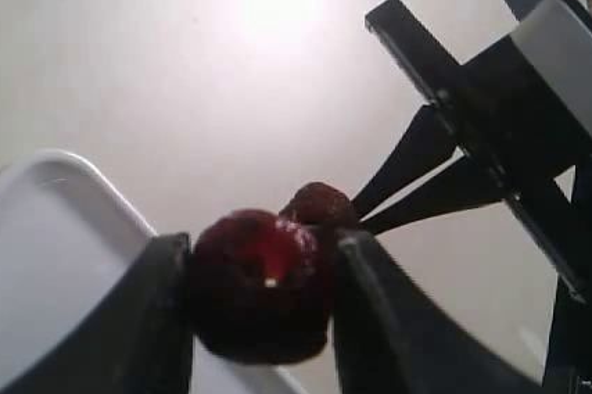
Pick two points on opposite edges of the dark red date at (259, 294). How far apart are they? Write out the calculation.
Real size ≈ 2.4 cm
Endpoints: (259, 210), (259, 362)
Size in the image = 362 - 210 = 152 px
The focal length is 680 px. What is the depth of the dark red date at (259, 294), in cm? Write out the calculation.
Depth = focal length * real size / size in the image = 680 * 2.4 / 152 = 10.7 cm
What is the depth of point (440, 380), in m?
0.072
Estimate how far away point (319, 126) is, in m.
0.497
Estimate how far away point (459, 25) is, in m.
0.728
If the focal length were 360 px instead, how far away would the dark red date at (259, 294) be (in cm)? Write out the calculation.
Depth = focal length * real size / size in the image = 360 * 2.4 / 152 = 5.7 cm
